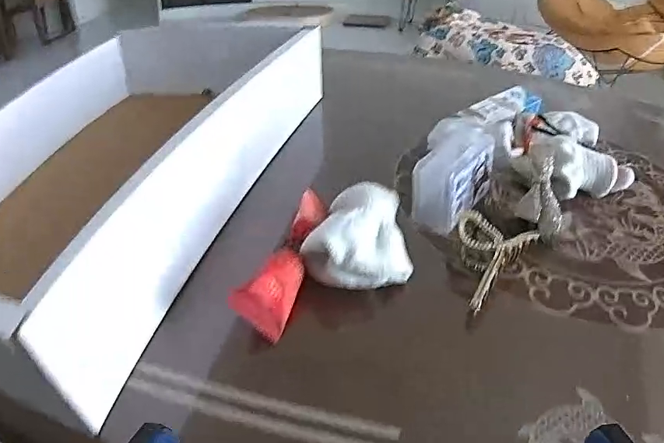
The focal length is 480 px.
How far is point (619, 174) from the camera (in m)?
0.427
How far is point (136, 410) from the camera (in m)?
0.271
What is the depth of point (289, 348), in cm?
31.1
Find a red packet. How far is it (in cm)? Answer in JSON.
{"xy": [266, 300], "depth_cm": 30.8}
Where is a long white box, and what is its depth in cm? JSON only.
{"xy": [63, 349], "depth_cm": 21.8}
